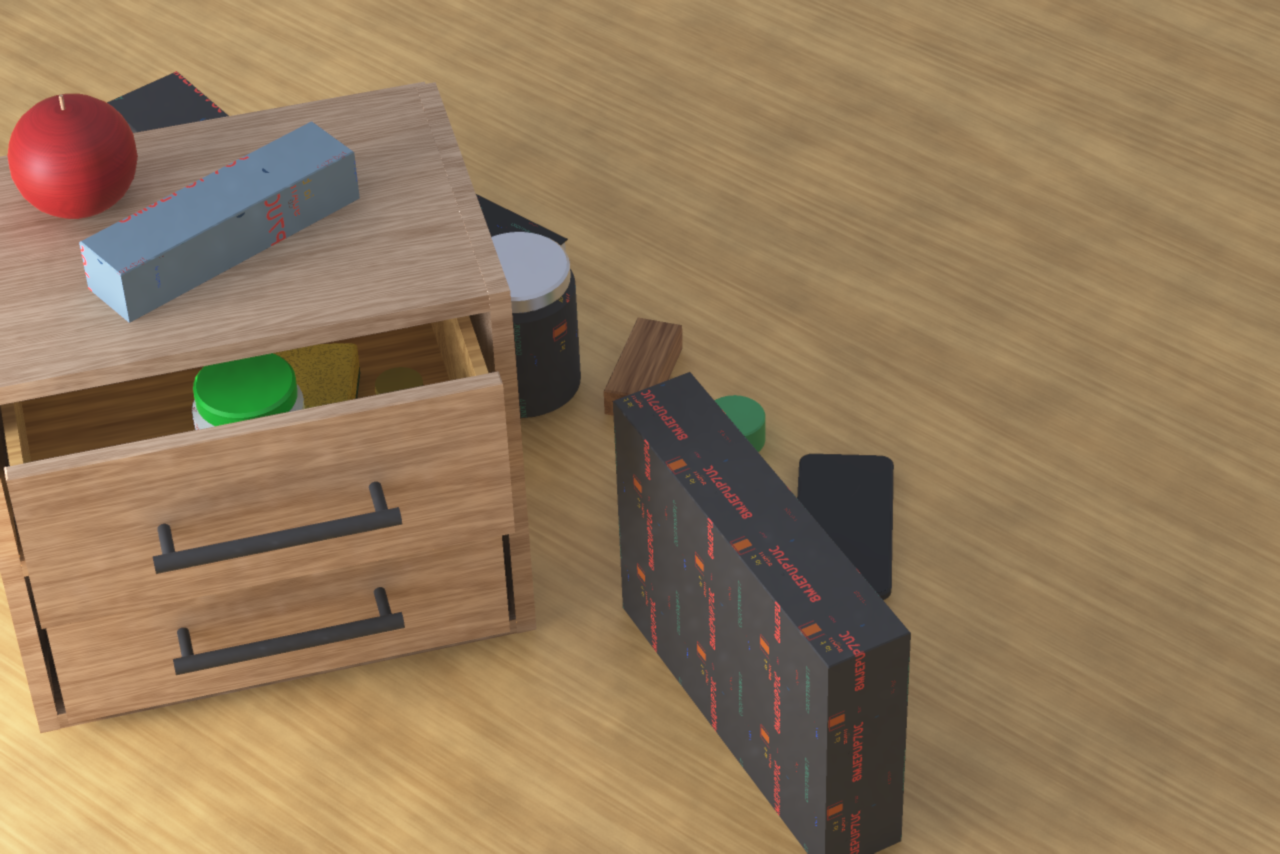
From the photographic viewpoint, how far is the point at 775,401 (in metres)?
2.22

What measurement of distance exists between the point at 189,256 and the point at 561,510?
0.41 meters

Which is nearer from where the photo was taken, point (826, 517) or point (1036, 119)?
point (826, 517)

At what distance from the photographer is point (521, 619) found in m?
2.05

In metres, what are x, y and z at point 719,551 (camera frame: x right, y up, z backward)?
(0.049, -0.077, -1.860)

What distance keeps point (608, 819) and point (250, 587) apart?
27.7 centimetres

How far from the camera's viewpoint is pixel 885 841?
1.90m

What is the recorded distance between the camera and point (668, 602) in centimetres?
198.1

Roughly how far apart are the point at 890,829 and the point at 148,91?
77.8 centimetres

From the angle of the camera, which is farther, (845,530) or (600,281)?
(600,281)

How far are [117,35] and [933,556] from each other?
36.60 inches

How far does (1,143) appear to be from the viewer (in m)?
2.49

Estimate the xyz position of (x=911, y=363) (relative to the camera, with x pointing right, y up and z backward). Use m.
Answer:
(0.204, 0.048, -2.251)

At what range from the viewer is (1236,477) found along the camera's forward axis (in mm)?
2150

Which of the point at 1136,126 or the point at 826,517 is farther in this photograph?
the point at 1136,126

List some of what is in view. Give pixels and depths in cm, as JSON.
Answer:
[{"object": "box", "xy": [762, 620], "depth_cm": 183.4}, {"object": "phone", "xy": [853, 509], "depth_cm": 212.6}]

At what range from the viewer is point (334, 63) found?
8.387 ft

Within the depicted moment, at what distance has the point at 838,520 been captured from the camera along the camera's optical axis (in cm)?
211.8
